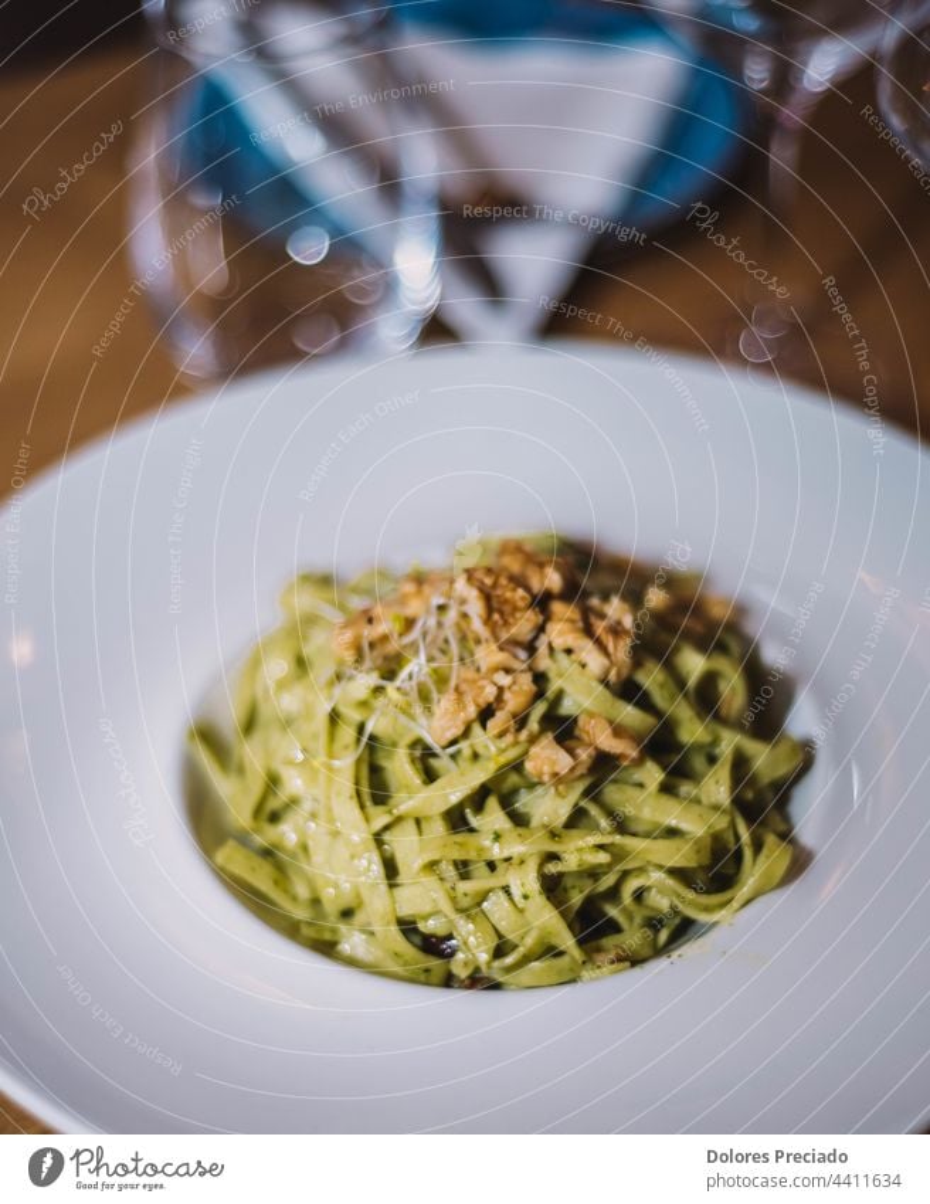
Physically, the walnut topping at pixel (x=515, y=644) is about 0.10 metres in length.
